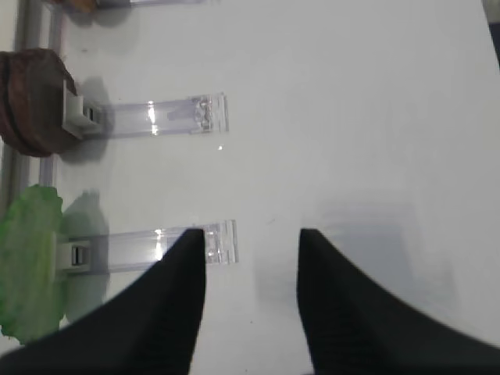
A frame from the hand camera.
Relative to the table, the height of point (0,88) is 93 millimeters.
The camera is 346 millimeters above the table.
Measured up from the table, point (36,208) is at 67 millimeters.
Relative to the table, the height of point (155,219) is 0 millimeters.
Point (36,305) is 62 millimeters above the table.
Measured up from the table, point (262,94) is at 0 millimeters.
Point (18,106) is 90 millimeters above the table.
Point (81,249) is 20 millimeters above the table.
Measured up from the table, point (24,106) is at 90 millimeters.
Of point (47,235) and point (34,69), point (47,235) is lower.
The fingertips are 221 millimeters off the table.
